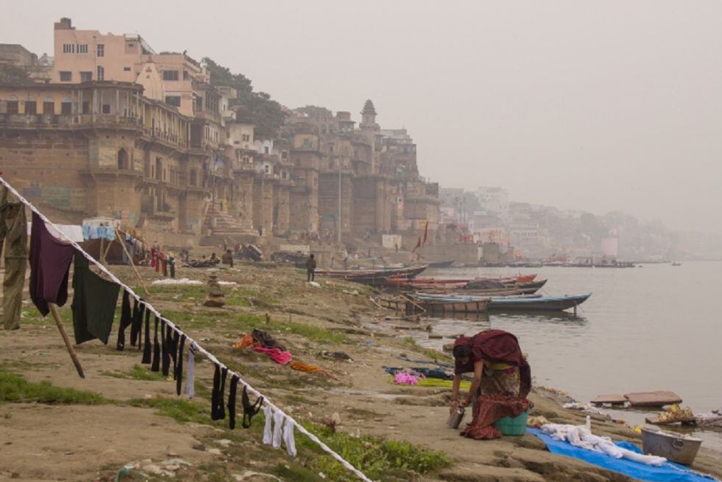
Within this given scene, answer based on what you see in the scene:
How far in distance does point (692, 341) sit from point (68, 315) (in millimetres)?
30031

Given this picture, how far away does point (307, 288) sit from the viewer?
1350 inches

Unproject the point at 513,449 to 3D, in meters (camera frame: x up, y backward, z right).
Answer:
(-2.31, -8.99, 1.69)

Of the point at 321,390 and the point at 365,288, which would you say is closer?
the point at 321,390

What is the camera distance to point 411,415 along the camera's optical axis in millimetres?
10731

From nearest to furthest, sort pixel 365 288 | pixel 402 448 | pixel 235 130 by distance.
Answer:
pixel 402 448 → pixel 365 288 → pixel 235 130

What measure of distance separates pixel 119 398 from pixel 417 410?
4290 millimetres

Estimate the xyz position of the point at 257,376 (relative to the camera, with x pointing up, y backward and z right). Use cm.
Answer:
(-198, -1184, -151)

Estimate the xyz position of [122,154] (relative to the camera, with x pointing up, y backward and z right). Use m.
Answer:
(4.73, -44.63, -13.06)

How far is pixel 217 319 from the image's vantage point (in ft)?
57.7

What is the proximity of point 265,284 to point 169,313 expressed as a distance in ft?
49.0

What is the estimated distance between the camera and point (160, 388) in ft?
30.6

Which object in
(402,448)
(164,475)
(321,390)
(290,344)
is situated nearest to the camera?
(164,475)

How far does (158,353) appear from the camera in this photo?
8.90m

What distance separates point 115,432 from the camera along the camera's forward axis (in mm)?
6983

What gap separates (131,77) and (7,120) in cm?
1076

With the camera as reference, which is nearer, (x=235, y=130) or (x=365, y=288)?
(x=365, y=288)

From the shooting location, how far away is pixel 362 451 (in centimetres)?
812

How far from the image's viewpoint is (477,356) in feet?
30.5

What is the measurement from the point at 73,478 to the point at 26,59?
63014 mm

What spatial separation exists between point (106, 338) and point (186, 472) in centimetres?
330

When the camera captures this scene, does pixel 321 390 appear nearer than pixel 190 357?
No

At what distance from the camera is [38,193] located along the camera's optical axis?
44.9 metres
